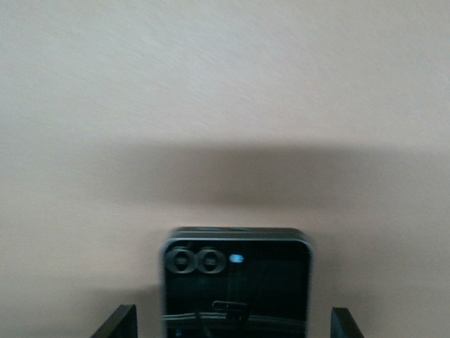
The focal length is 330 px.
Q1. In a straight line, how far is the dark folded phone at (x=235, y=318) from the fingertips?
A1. Around 1 centimeter to the dark folded phone at (x=235, y=318).

